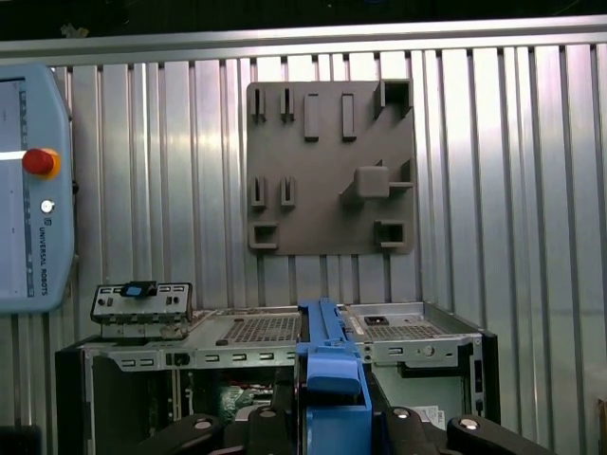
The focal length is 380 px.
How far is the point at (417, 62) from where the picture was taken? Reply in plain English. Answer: About 18.8 inches.
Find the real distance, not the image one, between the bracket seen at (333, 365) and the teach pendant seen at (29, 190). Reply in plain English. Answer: My estimate is 18.3 inches.
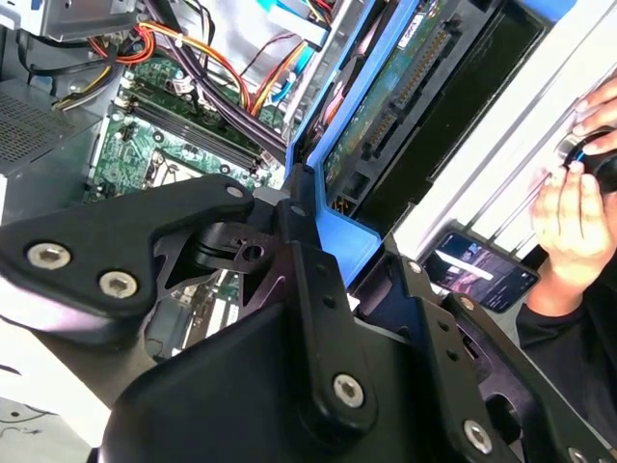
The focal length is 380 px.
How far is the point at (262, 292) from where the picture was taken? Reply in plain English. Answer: About 4.0 inches.
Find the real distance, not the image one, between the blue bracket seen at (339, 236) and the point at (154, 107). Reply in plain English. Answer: My estimate is 12.0 inches.
